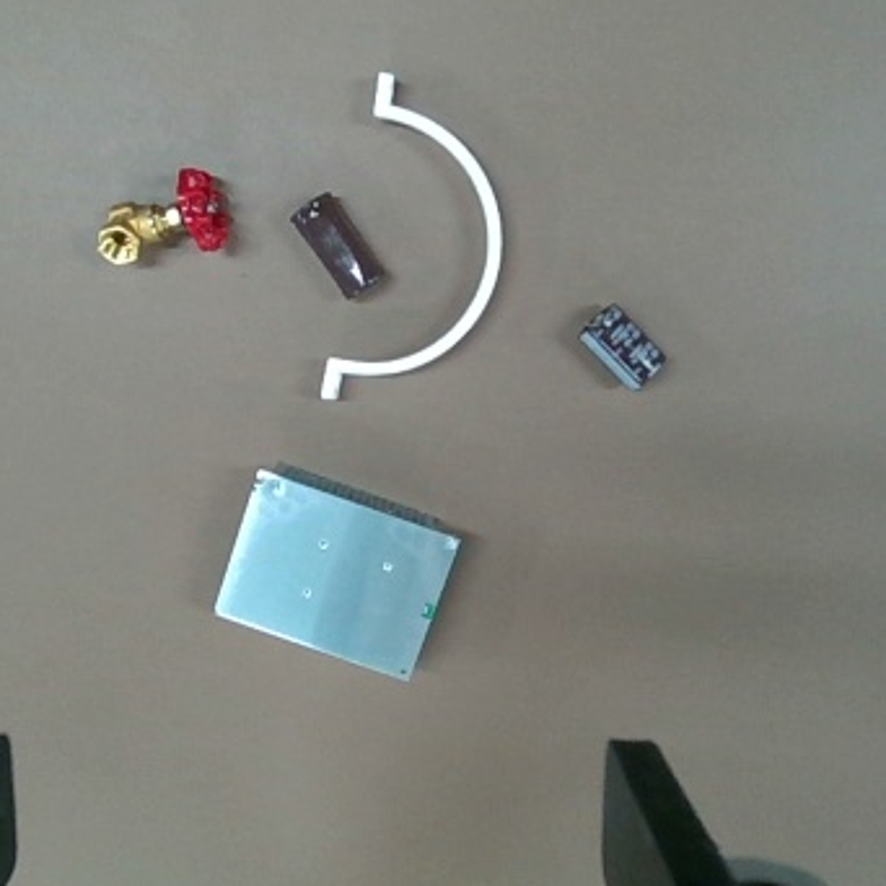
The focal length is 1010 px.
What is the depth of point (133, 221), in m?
0.605
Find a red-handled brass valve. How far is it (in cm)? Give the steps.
Position in the image: (198, 211)
Endpoints: (103, 224), (226, 205)
Size in the image = √((226 - 103)² + (224 - 205)²) = 124 px
True size ≈ 7.6 cm
Distance = focal length · true size / size in the image = 1010 · 7.6 / 124 = 61.9 cm
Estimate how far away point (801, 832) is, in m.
0.660
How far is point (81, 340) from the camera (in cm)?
64.9
